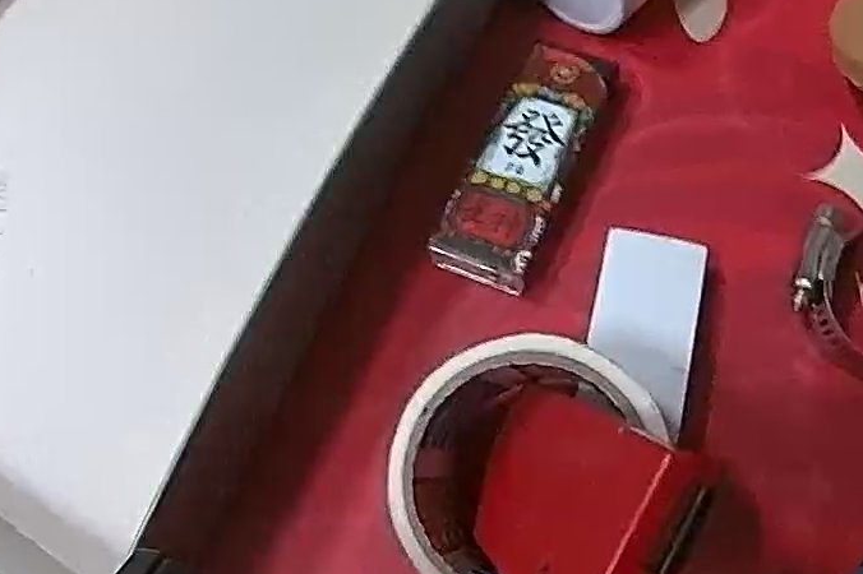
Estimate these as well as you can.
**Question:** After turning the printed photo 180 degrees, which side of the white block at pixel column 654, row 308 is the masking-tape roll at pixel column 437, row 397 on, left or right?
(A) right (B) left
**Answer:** (A) right

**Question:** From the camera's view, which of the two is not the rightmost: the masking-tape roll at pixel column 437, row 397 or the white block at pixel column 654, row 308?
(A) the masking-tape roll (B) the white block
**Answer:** (A) the masking-tape roll

